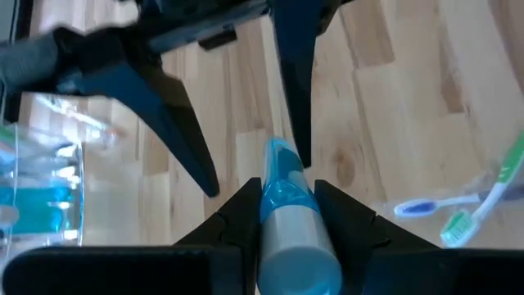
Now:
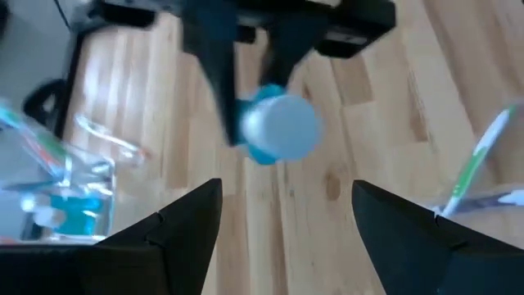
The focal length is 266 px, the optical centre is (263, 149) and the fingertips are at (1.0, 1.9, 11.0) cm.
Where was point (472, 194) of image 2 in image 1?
[521, 180]
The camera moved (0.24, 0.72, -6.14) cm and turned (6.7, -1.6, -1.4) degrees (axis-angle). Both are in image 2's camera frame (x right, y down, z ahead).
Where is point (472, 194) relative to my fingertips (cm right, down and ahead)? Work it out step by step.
Match in image 1: (521, 180)
Lens distortion: small
With the camera's turn undone = (521, 180) rotated by (-6.7, 1.6, 1.4) degrees = (541, 220)
Disparity in x = 541 − 472 = 69 px
Pixels from centre = 541 − 263 = 278 px
Depth = (focal length × move right − pixels from centre × move ahead) / disparity = (266 × 0.24 − 278 × (-6.14)) / 69 = (63.84 − (-1706.92)) / 69 = 1770.76 / 69 = 25.7 cm
Right of the camera ≈ 20.5 cm
Down from the camera ≈ 4.4 cm
Offset = (right, down, depth) − fingertips = (20.5, 4.4, 25.7) − (1.0, 1.9, 11.0) = (19.5, 2.5, 14.7) cm
Between the fingers? no
